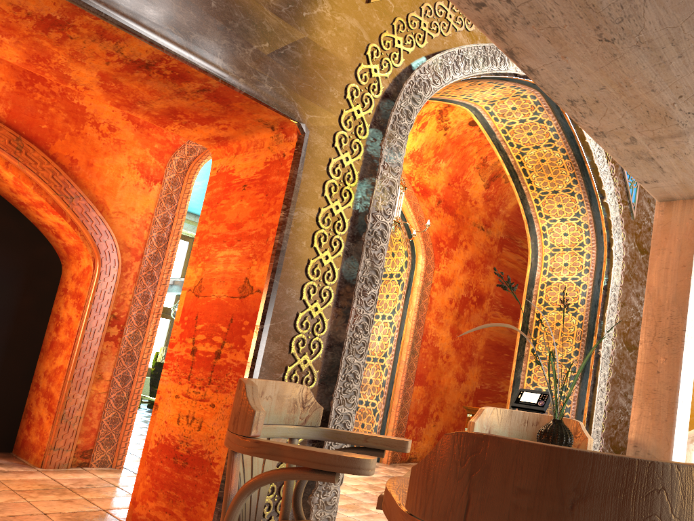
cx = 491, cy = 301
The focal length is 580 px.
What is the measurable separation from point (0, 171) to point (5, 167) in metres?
0.14

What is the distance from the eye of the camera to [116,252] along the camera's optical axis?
18.5 ft

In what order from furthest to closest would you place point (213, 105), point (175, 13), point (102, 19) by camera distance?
point (213, 105) > point (175, 13) > point (102, 19)

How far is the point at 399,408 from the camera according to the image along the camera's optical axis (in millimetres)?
8683

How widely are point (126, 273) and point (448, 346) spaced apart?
16.4ft

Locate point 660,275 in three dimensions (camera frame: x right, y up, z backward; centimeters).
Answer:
(98, 15, -326)

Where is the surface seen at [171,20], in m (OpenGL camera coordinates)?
(-1.65, 1.46, -2.98)

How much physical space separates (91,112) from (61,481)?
11.1ft

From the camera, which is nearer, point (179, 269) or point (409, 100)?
point (409, 100)

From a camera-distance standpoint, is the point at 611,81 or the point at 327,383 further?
the point at 327,383

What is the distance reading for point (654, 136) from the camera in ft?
8.48

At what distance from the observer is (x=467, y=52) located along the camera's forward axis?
471cm

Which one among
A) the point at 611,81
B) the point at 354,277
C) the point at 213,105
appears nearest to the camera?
the point at 611,81

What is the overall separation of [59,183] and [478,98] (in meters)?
4.06

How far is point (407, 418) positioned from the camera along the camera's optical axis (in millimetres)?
8947

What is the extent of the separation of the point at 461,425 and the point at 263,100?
744 centimetres

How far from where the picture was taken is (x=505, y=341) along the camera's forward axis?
10952 mm

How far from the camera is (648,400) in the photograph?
10.3 feet

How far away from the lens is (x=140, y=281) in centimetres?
584

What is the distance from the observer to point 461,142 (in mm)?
9056

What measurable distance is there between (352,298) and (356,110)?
129cm

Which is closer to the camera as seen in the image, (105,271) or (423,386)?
(105,271)

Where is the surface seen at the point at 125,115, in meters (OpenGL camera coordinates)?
(-3.59, 1.83, -5.69)
